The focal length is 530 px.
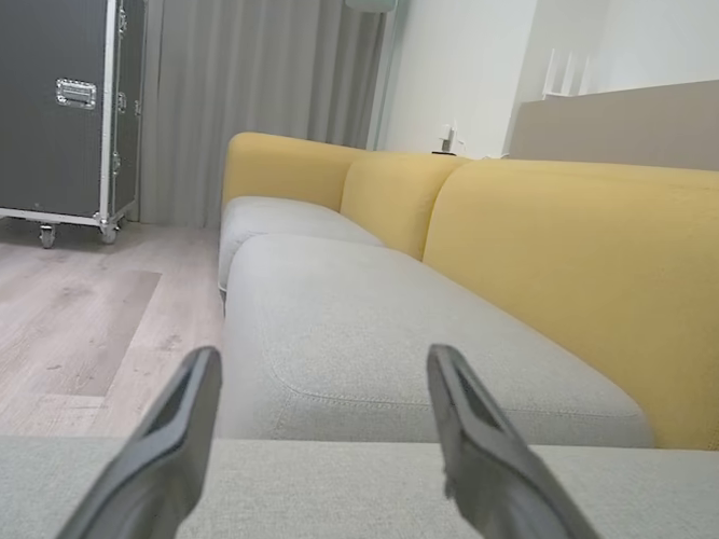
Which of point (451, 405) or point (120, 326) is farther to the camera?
point (120, 326)

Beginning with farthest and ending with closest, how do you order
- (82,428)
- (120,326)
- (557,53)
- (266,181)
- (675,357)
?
1. (266,181)
2. (557,53)
3. (120,326)
4. (82,428)
5. (675,357)

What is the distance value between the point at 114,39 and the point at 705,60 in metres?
2.148

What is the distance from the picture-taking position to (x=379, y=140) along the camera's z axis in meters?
3.518

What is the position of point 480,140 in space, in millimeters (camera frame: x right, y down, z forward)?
(468, -501, 2162)

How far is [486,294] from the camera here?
4.289 feet

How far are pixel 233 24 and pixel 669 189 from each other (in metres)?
3.169

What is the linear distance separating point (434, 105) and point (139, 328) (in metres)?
1.785

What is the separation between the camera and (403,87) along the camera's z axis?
3160mm

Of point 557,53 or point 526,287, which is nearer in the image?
point 526,287

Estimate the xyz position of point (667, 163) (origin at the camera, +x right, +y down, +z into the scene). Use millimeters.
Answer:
(705, -242, 1278)

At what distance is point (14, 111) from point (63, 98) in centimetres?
21.2

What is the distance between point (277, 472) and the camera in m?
0.363

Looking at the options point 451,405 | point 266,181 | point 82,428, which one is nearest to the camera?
point 451,405

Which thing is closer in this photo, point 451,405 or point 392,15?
point 451,405

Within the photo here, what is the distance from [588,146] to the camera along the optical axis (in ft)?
5.122

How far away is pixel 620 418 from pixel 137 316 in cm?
145.0

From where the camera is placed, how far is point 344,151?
2.909 m

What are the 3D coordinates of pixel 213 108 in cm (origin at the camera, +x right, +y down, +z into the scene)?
(-95.2, -104.9, 347.8)

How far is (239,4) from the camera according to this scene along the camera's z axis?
11.171 feet

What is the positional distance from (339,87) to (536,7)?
196.3 cm

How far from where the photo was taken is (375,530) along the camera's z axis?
310 millimetres

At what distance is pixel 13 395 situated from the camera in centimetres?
107.2
